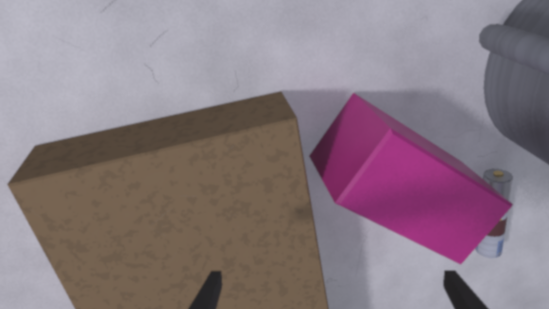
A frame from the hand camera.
Question: Going by the picture from the wrist, should the gripper shift up or shift down to point at the block near (x=405, y=181)?
Answer: Up

Question: Work out how far left or right the block near (x=405, y=181) is from the claw. (in centimetres) A rough figure will do.
Answer: Right by 3 cm

Question: Where does the battery near (x=497, y=233) sit laterally compared with the fingertips in centimetres? A rough figure will do.
Answer: Right by 10 cm

Question: By how much should the gripper move forward to bring its tips level with the box near (x=180, y=225) in centimetres? A rough figure will do.
Answer: 3 cm

